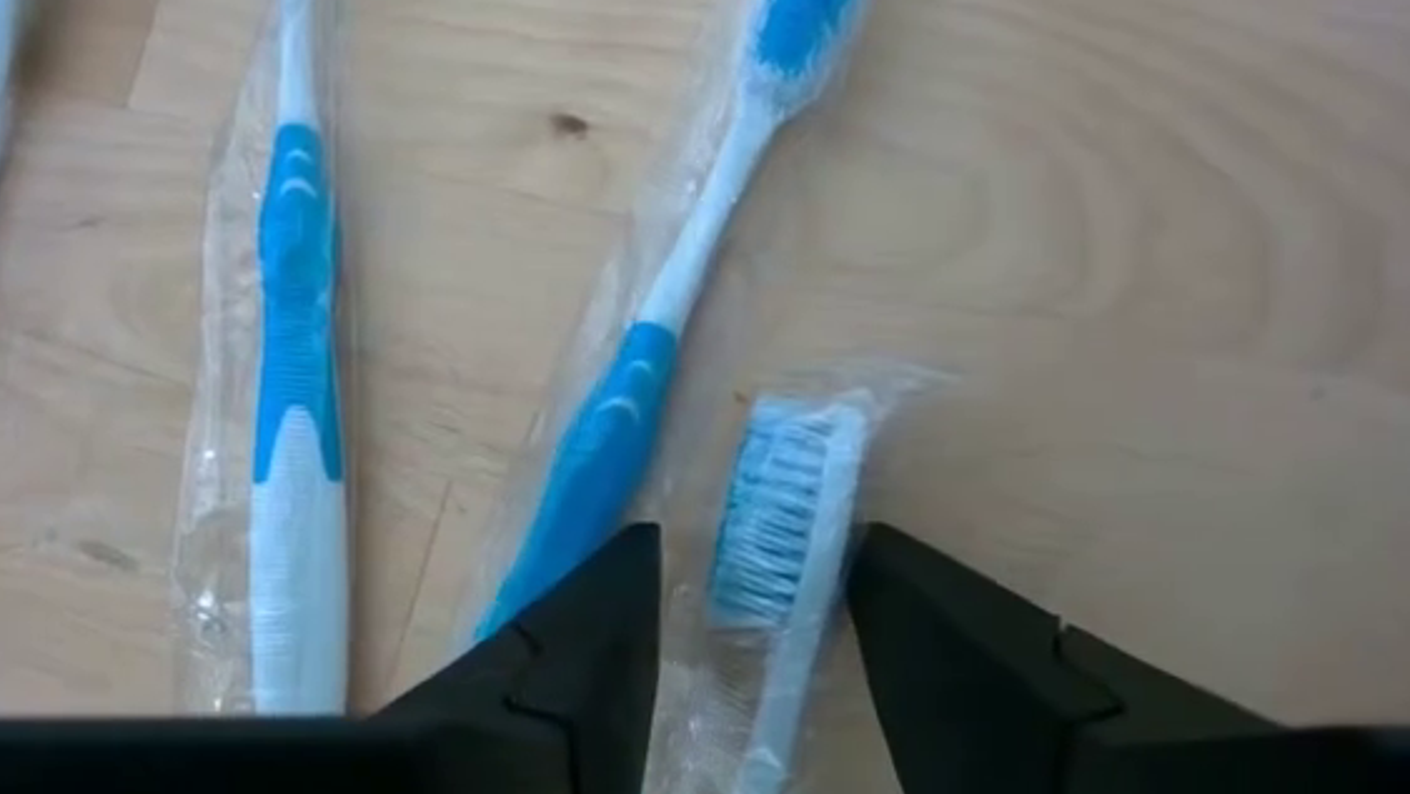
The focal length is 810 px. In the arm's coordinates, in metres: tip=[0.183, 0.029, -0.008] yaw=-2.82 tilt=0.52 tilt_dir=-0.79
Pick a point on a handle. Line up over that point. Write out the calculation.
Handle: pixel (607, 447)
Where the gripper would land: (759, 548)
Error right in the image ≈ -0.023 m
Error up in the image ≈ 0.014 m
Image right, in the arm's axes = (cos(yaw), sin(yaw)) = (cos(-2.82), sin(-2.82)) = (-0.949, -0.316)
Image up, in the arm's axes = (-sin(yaw), cos(yaw)) = (0.316, -0.949)
Move = error right × image right + error up × image up = -0.023 × (-0.949, -0.316) + 0.014 × (0.316, -0.949) = (0.026, -0.006) m
New position = tip + move = (0.183, 0.029) + (0.026, -0.006) = (0.209, 0.023) m
Distance to move = √(0.026² + (-0.006)²) = 0.027 m
Lined up before moving (within 0.02 m)? 0.027 ≥ 0.02, so no
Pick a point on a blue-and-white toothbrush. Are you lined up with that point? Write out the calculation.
Blue-and-white toothbrush: pixel (795, 474)
Where the gripper would land: (759, 548)
Error right in the image ≈ 0.005 m
Error up in the image ≈ 0.010 m
Image right, in the arm's axes = (cos(yaw), sin(yaw)) = (cos(-2.82), sin(-2.82)) = (-0.949, -0.316)
Image up, in the arm's axes = (-sin(yaw), cos(yaw)) = (0.316, -0.949)
Move = error right × image right + error up × image up = 0.005 × (-0.949, -0.316) + 0.010 × (0.316, -0.949) = (-0.002, -0.011) m
New position = tip + move = (0.183, 0.029) + (-0.002, -0.011) = (0.181, 0.018) m
Distance to move = √((-0.002)² + (-0.011)²) = 0.011 m
Lined up (within 0.02 m)? 0.011 < 0.02, so yes
